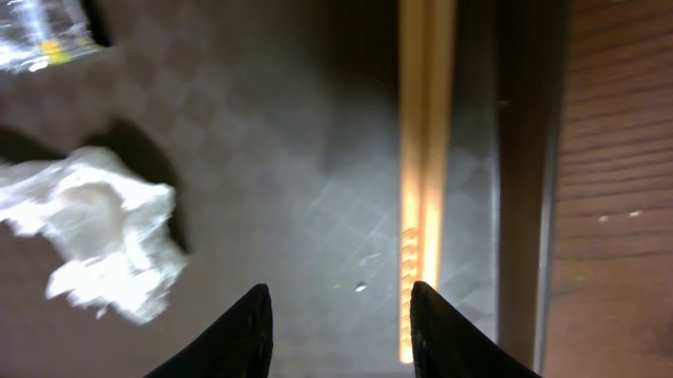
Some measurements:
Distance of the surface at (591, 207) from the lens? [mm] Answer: 121 millimeters
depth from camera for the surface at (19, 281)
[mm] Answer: 184 millimeters
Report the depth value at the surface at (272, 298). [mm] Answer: 160 millimeters
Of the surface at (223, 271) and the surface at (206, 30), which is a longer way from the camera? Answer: the surface at (223, 271)
